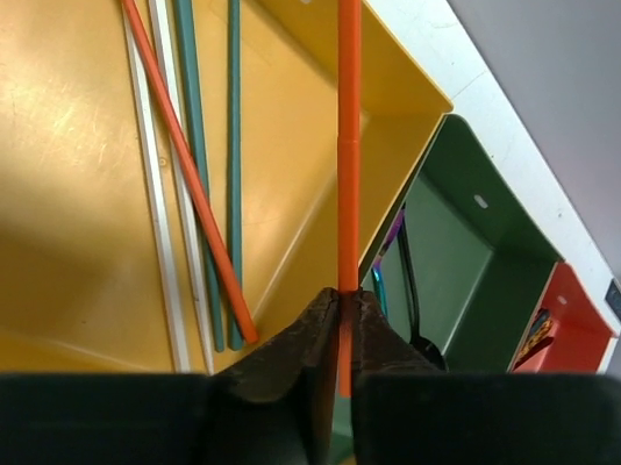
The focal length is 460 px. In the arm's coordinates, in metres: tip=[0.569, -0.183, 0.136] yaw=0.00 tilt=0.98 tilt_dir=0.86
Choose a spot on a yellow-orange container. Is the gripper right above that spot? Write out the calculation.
Yellow-orange container: at (81, 295)
Going straight down, the gripper lands at: (200, 250)
Error right in the image ≈ -0.053 m
Error up in the image ≈ -0.013 m
Image right, in the arm's axes = (cos(yaw), sin(yaw)) = (cos(0.00), sin(0.00)) = (1.000, 0.000)
Image up, in the arm's axes = (-sin(yaw), cos(yaw)) = (0.000, 1.000)
Move = error right × image right + error up × image up = -0.053 × (1.000, 0.000) + (-0.013) × (0.000, 1.000) = (-0.053, -0.013) m
Goal = tip + move = (0.569, -0.183) + (-0.053, -0.013) = (0.516, -0.196) m
Length of the move = √((-0.053)² + (-0.013)²) = 0.055 m
Lined up (within 0.02 m)? 0.055 ≥ 0.02, so no
